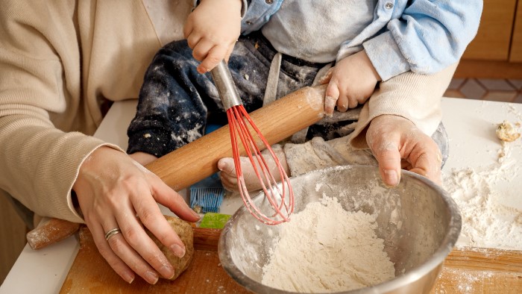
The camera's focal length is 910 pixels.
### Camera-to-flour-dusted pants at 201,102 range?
1180 millimetres

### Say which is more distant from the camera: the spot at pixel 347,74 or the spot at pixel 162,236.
the spot at pixel 347,74

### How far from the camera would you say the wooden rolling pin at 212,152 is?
1074 millimetres

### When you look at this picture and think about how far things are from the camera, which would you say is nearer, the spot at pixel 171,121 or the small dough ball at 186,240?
the small dough ball at 186,240

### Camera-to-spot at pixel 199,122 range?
1175 millimetres

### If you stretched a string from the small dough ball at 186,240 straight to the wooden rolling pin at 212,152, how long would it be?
124 millimetres

